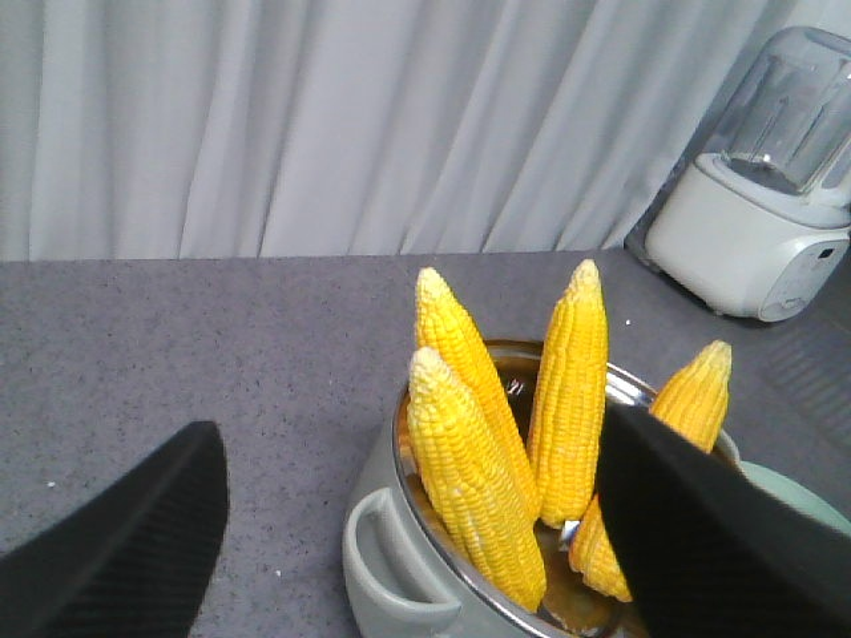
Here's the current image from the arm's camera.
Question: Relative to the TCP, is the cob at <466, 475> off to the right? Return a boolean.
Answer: True

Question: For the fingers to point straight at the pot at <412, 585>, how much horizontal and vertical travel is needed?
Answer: Right 0.2in, down 7.4in

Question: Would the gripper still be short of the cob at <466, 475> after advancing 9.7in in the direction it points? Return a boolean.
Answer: False

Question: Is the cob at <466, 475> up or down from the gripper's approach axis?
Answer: Down

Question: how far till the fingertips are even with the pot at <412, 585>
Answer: Approx. 6.0in

